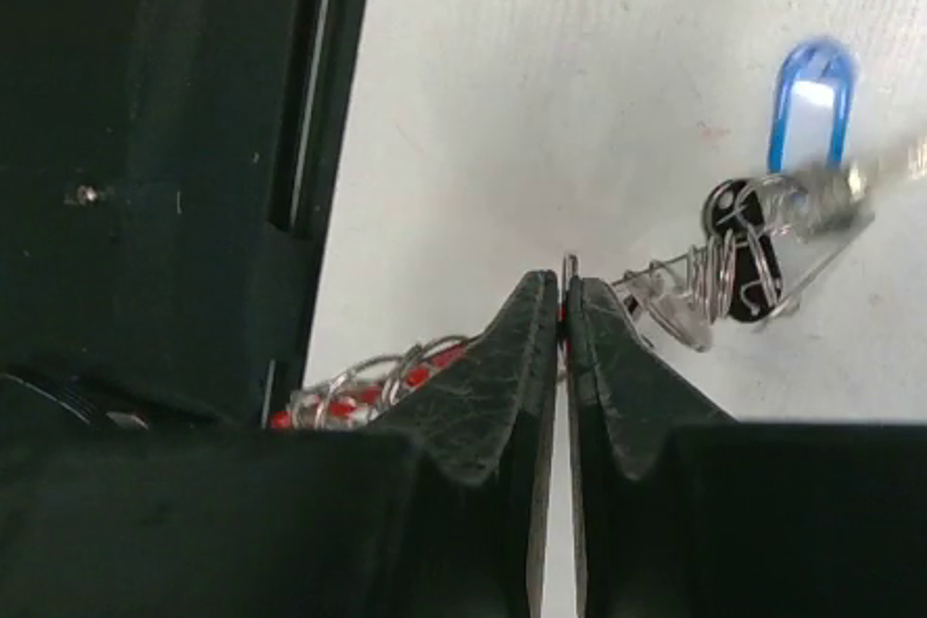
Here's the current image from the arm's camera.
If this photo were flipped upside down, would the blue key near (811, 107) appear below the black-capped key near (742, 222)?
Yes
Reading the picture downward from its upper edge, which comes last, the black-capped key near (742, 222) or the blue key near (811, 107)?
The black-capped key
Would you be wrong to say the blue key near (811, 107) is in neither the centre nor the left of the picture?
No
